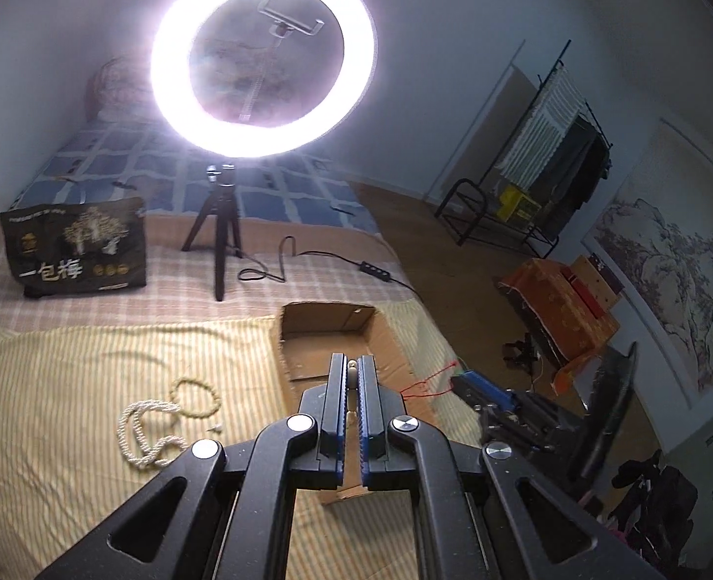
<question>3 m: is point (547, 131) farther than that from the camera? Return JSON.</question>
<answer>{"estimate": false}</answer>
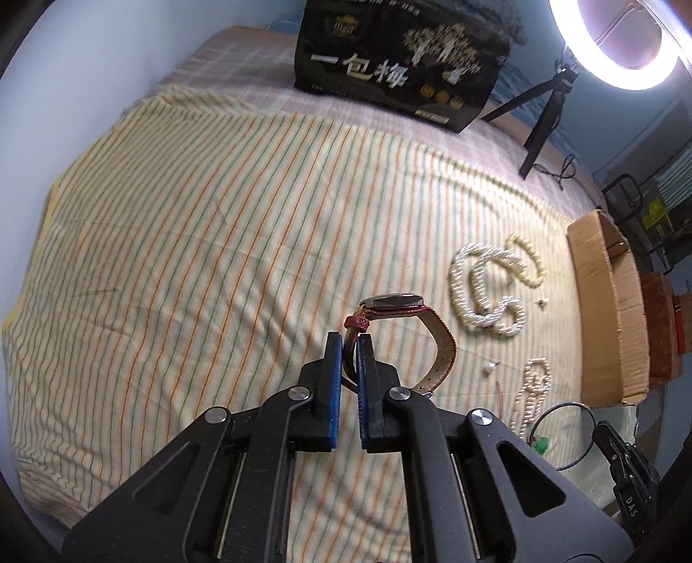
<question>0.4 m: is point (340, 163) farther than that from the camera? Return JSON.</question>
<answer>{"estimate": false}</answer>
